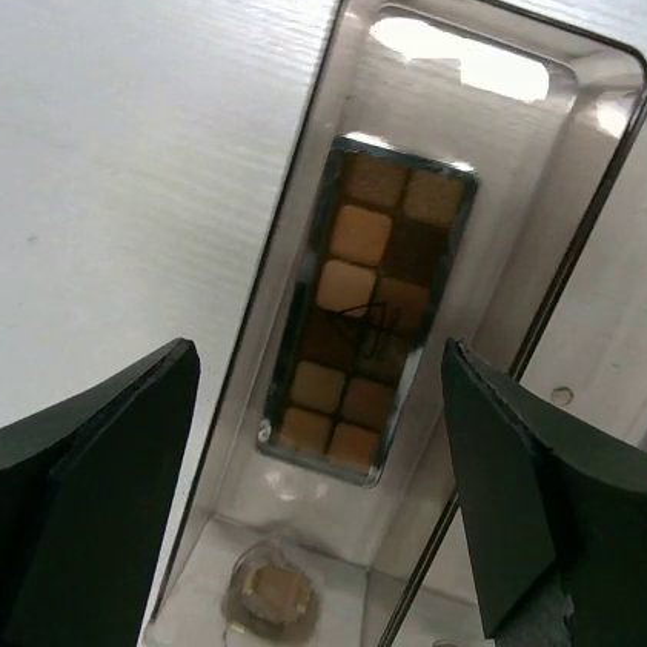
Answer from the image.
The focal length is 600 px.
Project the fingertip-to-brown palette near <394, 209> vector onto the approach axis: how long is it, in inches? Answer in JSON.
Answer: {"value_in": 2.9}
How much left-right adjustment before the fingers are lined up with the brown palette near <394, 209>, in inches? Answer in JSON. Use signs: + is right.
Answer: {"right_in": 0.9}
